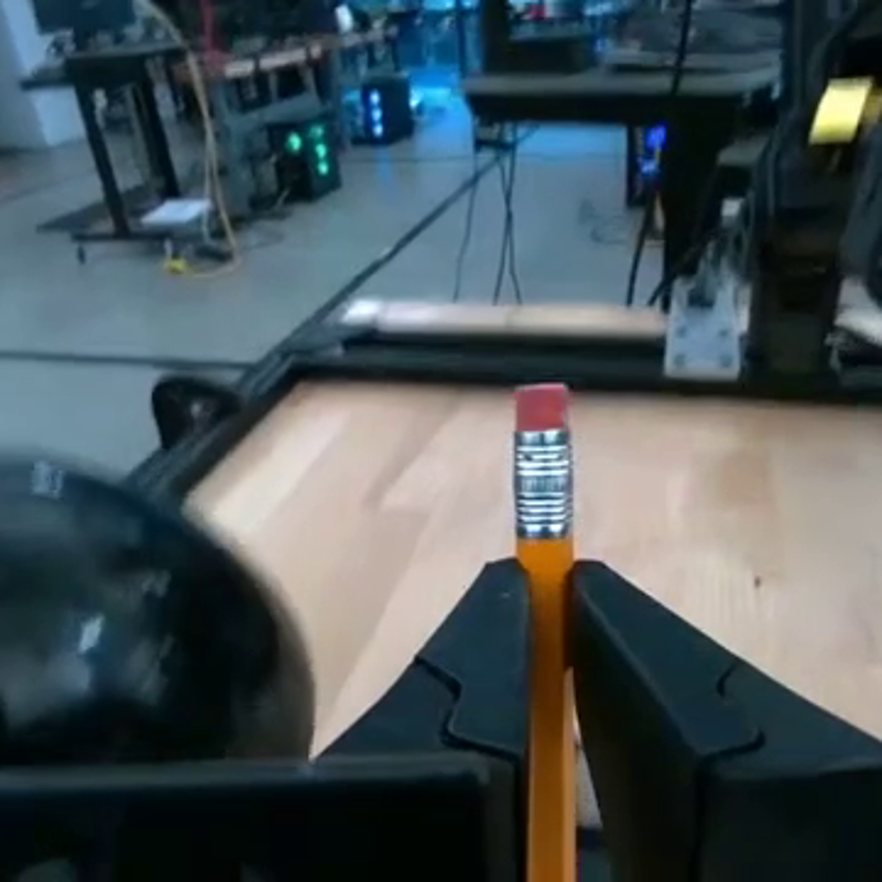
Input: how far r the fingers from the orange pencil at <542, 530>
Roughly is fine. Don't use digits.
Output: one centimetre
